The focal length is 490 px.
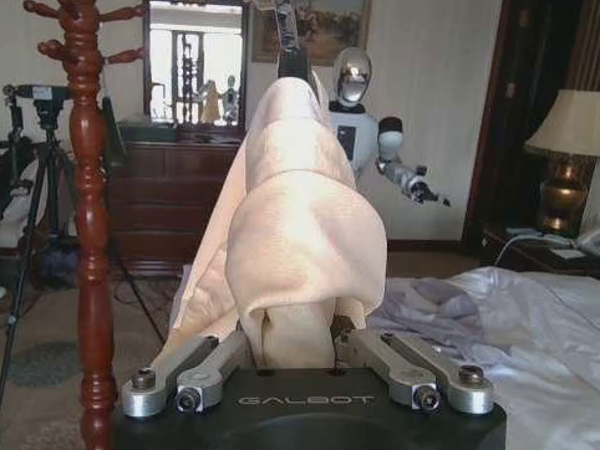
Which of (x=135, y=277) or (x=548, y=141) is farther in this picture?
(x=135, y=277)

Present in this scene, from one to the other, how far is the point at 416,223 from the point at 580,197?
1479 mm

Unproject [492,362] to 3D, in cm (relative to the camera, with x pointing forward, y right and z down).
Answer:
(131.5, 49.7, 35.7)

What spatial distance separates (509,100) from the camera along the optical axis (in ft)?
11.958

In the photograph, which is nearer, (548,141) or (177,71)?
(548,141)

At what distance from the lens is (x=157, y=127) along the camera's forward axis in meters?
2.922

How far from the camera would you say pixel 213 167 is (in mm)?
3081

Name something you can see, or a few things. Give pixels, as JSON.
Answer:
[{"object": "clothes hanger", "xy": [281, 27]}, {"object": "bunched cream clothes", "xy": [294, 233]}]

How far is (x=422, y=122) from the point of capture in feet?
12.226

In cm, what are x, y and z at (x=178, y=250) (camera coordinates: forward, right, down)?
(320.5, -80.5, 16.9)

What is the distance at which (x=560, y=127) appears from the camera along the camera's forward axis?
2478 millimetres

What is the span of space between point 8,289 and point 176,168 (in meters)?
1.222

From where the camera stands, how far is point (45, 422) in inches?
71.74

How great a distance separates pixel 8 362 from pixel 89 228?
2.854 ft

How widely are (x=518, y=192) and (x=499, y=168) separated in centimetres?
22.1

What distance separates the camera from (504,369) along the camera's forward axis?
1.336 meters

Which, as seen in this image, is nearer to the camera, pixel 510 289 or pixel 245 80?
pixel 510 289

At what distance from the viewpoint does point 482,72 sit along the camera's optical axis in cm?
368.7
